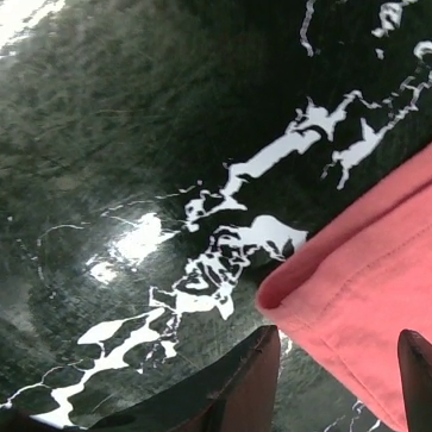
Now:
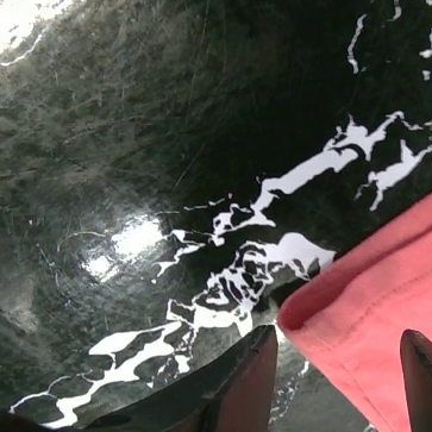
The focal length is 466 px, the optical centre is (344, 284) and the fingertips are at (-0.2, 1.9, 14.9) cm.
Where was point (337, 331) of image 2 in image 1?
[314, 309]
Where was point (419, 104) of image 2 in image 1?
[375, 82]
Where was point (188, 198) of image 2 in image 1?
[159, 187]
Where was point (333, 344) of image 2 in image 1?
[312, 321]
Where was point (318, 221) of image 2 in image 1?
[288, 203]
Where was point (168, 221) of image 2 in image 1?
[142, 211]
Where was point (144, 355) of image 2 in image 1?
[131, 342]
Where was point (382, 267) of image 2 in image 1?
[354, 244]
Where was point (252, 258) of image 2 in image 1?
[227, 242]
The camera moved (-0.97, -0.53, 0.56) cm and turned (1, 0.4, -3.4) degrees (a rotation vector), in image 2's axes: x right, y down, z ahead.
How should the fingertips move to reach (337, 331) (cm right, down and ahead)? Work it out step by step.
Same point in image 1: (314, 309)
Lens distortion: small
Corrected for the turn = (314, 309) rotated by (-1, -0.4, 3.4) degrees = (309, 315)
Shift in x = 309 - 337 = -28 px
Pixels from centre = 309 - 344 = -35 px
Depth = (focal length × move right - pixels from centre × move ahead) / shift = (466 × (-0.97) - (-35) × 0.56) / (-28) = (-452.02 - (-19.6)) / (-28) = -432.42 / (-28) = 15.4 cm
Right of the camera = (x - centre x) × depth / focal length = (337 - 344) × 15.4 / 466 = -0.2 cm
Down from the camera = (y - centre y) × depth / focal length = (331 - 284) × 15.4 / 466 = 1.6 cm
From the fingertips = (right, down, depth) - fingertips = (-0.2, 1.6, 15.4) - (-0.2, 1.9, 14.9) = (0.0, -0.3, 0.5) cm
Is that point where the fingertips would close? maybe
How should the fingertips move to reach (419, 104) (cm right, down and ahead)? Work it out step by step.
Same point in image 1: (375, 82)
Lens distortion: small
Corrected for the turn = (375, 82) rotated by (-1, -0.4, 3.4) degrees = (383, 94)
Shift in x = 383 - 419 = -36 px
Pixels from centre = 383 - 344 = 39 px
Depth = (focal length × move right - pixels from centre × move ahead) / shift = (466 × (-0.97) - 39 × 0.56) / (-36) = (-452.02 - 21.84) / (-36) = -473.86 / (-36) = 13.2 cm
Right of the camera = (x - centre x) × depth / focal length = (419 - 344) × 13.2 / 466 = 2.1 cm
Down from the camera = (y - centre y) × depth / focal length = (104 - 284) × 13.2 / 466 = -5.1 cm
From the fingertips = (right, down, depth) - fingertips = (2.1, -5.1, 13.2) - (-0.2, 1.9, 14.9) = (2.3, -7.0, -1.7) cm
Is that point where the fingertips would close? no
